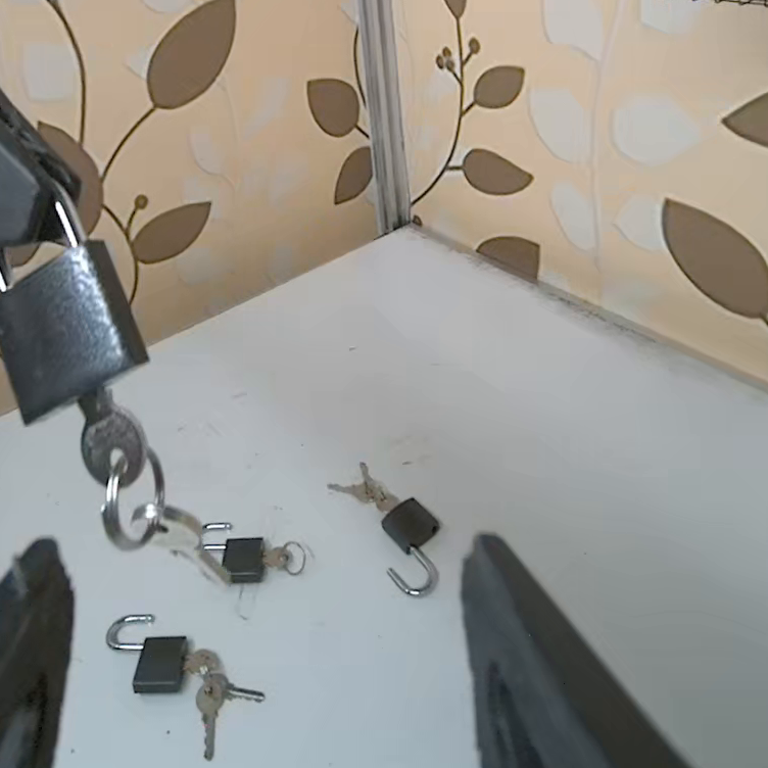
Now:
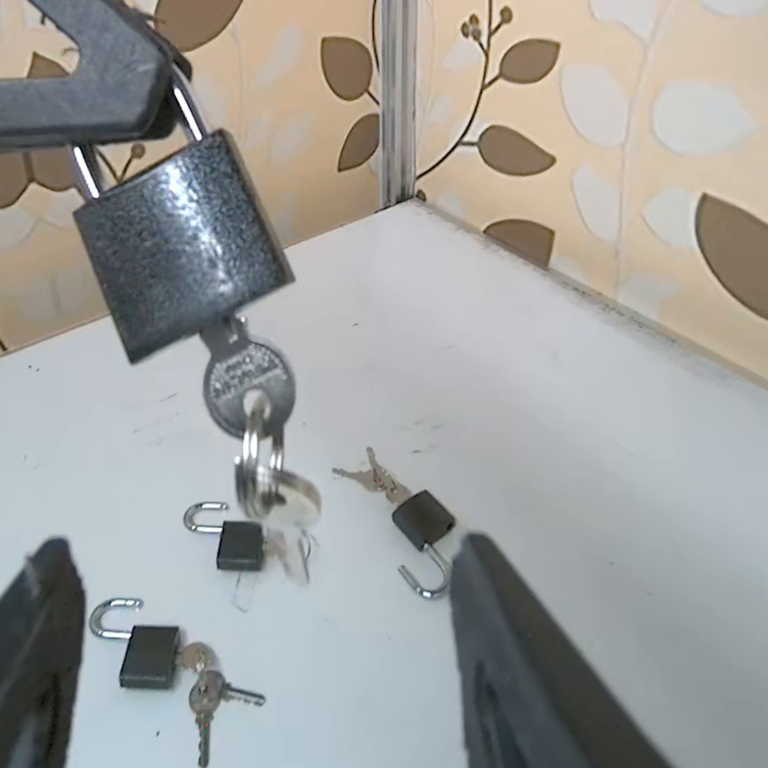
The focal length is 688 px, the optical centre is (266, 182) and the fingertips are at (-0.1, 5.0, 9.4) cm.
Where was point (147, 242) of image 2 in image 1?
[29, 333]
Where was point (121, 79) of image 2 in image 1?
[9, 202]
